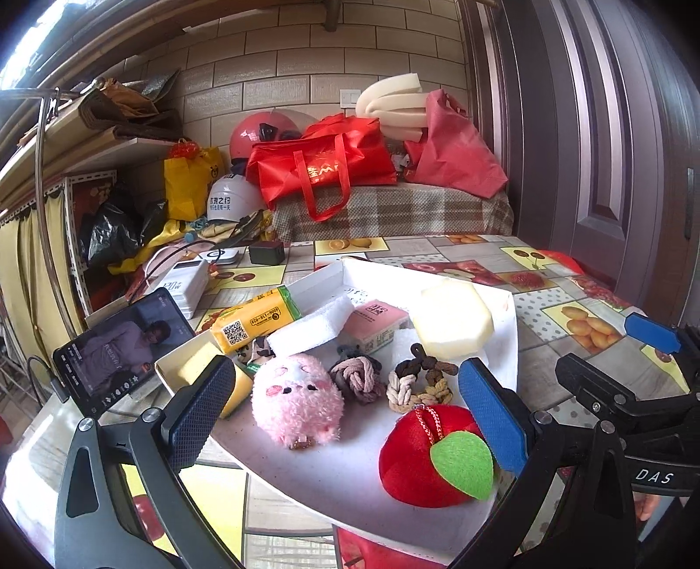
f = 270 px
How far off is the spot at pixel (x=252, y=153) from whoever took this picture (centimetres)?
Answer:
The spot at pixel (x=252, y=153) is at a depth of 66.8 centimetres.
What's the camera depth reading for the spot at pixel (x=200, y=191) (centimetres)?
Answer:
The spot at pixel (x=200, y=191) is at a depth of 75.2 centimetres.
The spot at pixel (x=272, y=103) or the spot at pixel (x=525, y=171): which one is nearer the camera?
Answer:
The spot at pixel (x=272, y=103) and the spot at pixel (x=525, y=171) differ in depth, and the closer of them is the spot at pixel (x=525, y=171).
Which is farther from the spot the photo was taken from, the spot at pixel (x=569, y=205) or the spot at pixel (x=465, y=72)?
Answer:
Of the spot at pixel (x=569, y=205) and the spot at pixel (x=465, y=72), the more distant from the viewpoint is the spot at pixel (x=465, y=72).
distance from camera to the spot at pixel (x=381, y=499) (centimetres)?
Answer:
The distance between the lens and the spot at pixel (x=381, y=499) is 12.4 centimetres.
